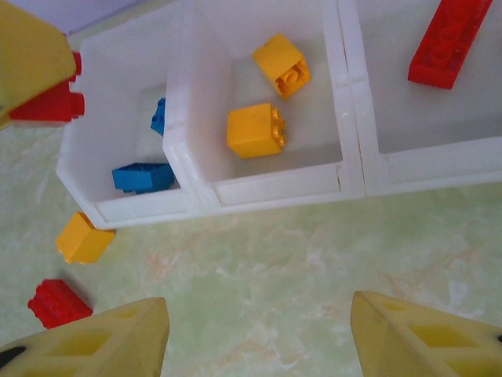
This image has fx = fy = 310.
Give me the depth of the loose yellow brick at [84, 238]. [cm] Roughly is fine. Leave out the unit.
29
Width across the loose yellow brick at [84, 238], please. [cm] Roughly is fine. Leave out the unit.
4
How far away from the viewer does the loose red brick at [56, 302] sit, in cm? Roughly is fine. Leave out the unit.
29
How far is the loose yellow brick at [84, 238] from the loose red brick at [56, 302], in cm? Roughly is fine. Leave out the unit.
7
